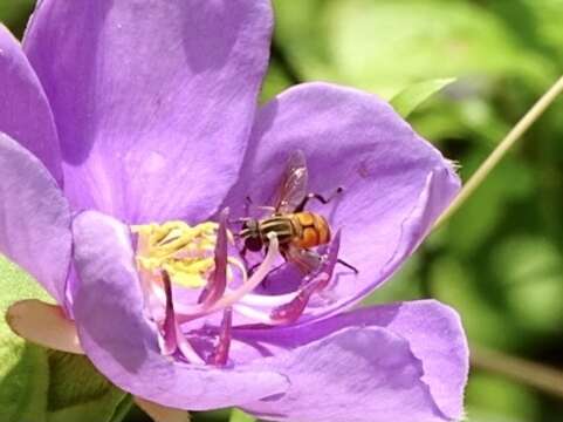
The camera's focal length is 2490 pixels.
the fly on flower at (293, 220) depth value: 30.2 cm
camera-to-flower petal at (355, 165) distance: 30.7 cm
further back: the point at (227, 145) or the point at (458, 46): the point at (458, 46)
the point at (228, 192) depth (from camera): 30.7 cm
